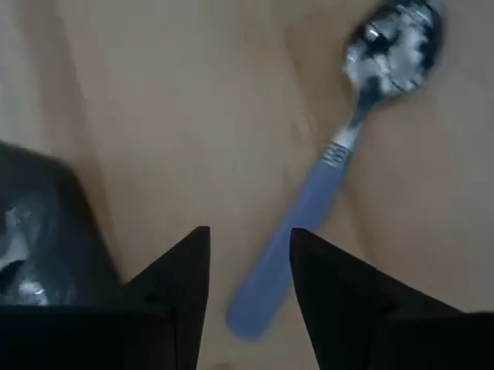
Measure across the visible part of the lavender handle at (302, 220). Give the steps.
Physical size ≈ 9.4 cm
Edge pixels: (237, 334), (345, 148)
Apparent size = √((345 − 237)² + (334 − 148)²) = 215 px
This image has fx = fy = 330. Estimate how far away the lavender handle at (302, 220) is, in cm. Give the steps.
Depth = focal length × physical size ÷ apparent size = 330 × 9.4 ÷ 215 = 14.4 cm
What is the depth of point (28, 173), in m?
0.15
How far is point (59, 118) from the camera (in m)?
0.19
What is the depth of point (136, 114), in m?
0.17
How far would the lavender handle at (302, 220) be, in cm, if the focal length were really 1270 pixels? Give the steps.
Depth = focal length × physical size ÷ apparent size = 1270 × 9.4 ÷ 215 = 55.5 cm
